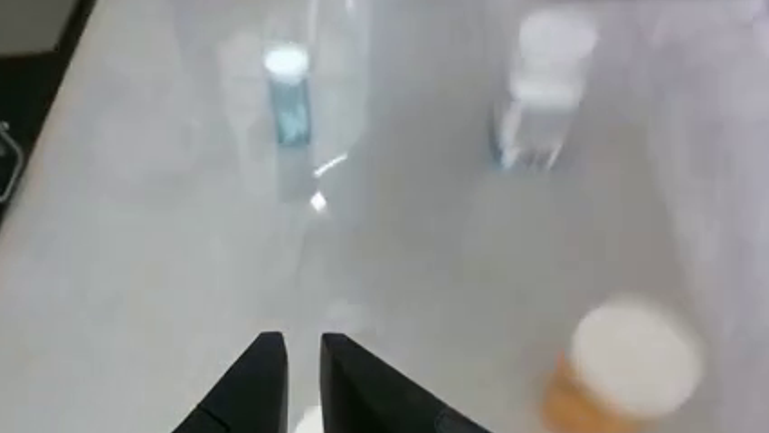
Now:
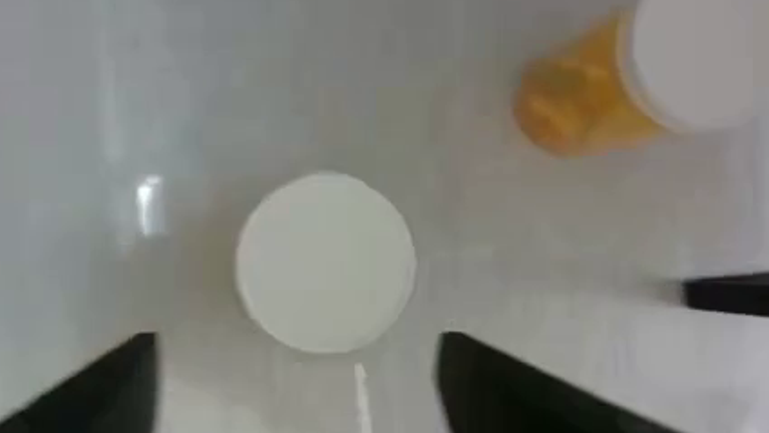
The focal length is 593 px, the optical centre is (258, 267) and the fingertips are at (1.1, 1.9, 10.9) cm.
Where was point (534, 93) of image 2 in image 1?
[557, 391]
